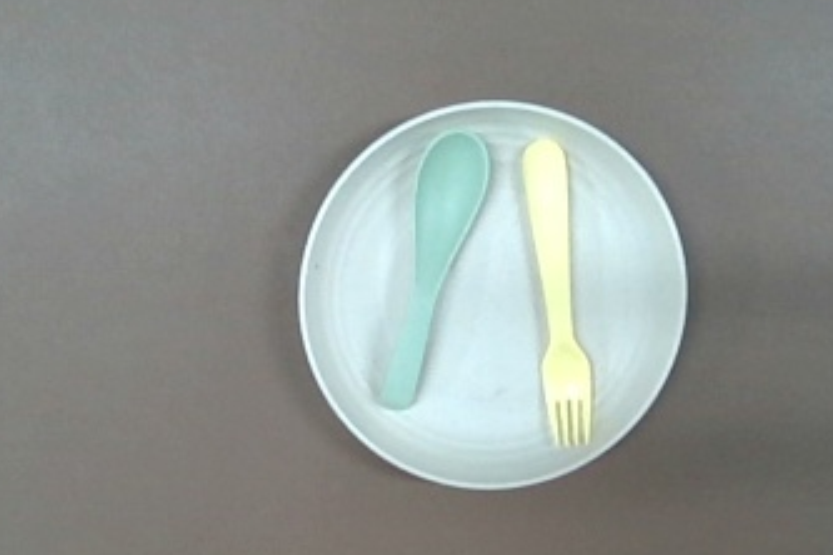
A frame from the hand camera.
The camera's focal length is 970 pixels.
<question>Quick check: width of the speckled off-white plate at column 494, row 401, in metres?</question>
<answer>Best guess: 0.203m.</answer>
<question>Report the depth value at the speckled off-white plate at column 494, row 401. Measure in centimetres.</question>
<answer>Maybe 52.9cm.</answer>
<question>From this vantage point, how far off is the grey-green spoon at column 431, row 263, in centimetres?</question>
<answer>It's roughly 50.3cm from the lens.</answer>
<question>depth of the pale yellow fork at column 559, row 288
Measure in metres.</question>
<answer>The camera is 0.510m from the pale yellow fork at column 559, row 288.</answer>
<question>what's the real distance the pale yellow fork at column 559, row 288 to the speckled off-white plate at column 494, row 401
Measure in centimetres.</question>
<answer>About 7.0cm.</answer>
